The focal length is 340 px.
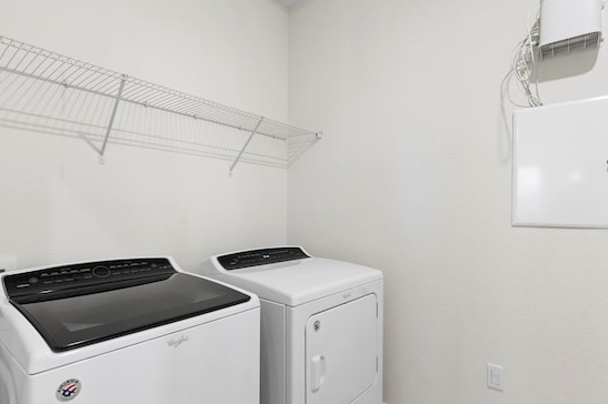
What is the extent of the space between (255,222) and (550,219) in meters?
1.69

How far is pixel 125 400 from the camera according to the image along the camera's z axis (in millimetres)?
928

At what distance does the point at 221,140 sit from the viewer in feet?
7.12

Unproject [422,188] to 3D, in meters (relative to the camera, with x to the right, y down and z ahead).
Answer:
(0.68, -0.08, 1.94)

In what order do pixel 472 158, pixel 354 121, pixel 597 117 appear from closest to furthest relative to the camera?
pixel 597 117
pixel 472 158
pixel 354 121

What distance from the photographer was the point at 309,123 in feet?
8.24

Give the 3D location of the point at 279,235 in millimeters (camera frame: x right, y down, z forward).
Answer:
(-185, 260, 2570)

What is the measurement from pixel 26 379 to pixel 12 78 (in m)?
1.20

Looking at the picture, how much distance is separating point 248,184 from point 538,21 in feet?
5.87

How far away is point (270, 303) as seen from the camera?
1467 mm

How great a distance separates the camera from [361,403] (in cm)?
173

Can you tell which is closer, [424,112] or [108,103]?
[108,103]

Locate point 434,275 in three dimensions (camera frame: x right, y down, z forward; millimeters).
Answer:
(733, 418, 1893)

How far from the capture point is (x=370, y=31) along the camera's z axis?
2200 millimetres

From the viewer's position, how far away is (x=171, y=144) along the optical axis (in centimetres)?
190

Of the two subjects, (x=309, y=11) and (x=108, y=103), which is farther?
(x=309, y=11)

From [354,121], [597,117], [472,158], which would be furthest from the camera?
[354,121]

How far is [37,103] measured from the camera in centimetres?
144

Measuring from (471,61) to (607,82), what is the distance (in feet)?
1.92

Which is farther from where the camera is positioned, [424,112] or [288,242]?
[288,242]

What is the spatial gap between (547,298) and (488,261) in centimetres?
29

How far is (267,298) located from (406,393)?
1.16 metres

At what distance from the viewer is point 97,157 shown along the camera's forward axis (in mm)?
1602
